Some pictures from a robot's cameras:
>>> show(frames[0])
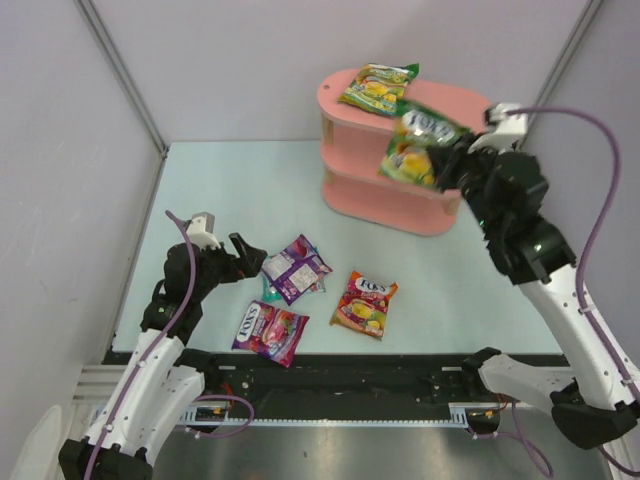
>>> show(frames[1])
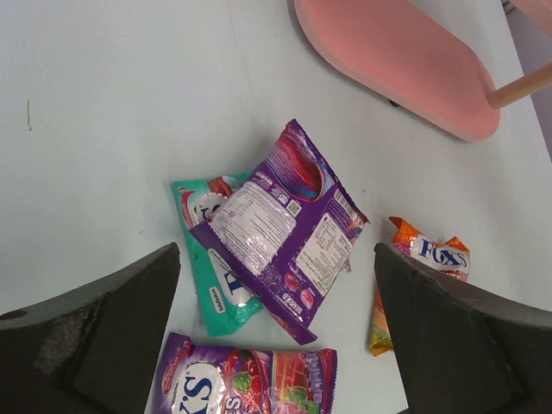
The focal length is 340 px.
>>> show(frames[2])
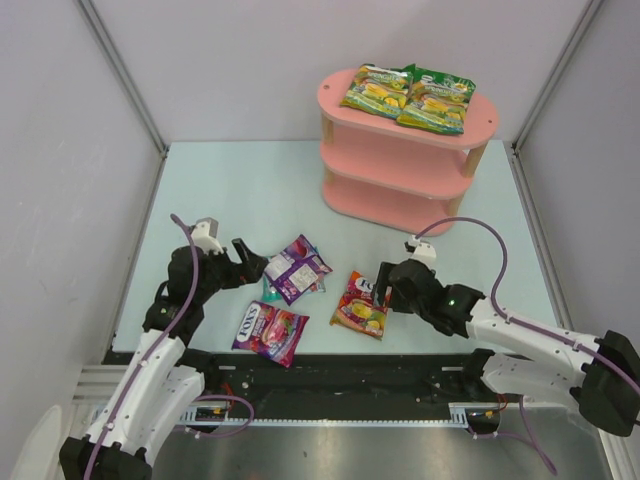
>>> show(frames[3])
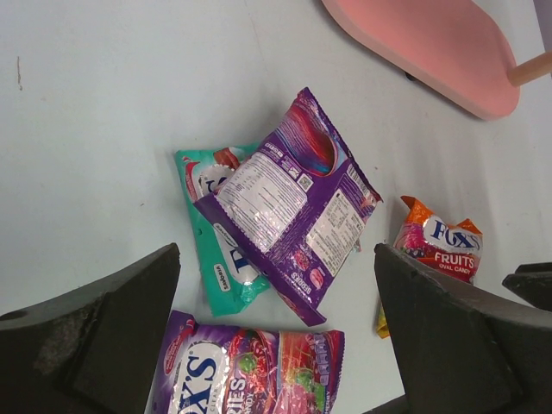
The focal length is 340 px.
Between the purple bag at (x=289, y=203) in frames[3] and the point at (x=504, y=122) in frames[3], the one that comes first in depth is the purple bag at (x=289, y=203) in frames[3].
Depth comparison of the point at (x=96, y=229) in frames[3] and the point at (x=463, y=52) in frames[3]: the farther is the point at (x=463, y=52) in frames[3].
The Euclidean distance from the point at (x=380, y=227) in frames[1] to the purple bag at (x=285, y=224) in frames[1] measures 172 mm.
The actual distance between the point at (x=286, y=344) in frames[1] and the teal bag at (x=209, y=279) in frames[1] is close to 100 mm.
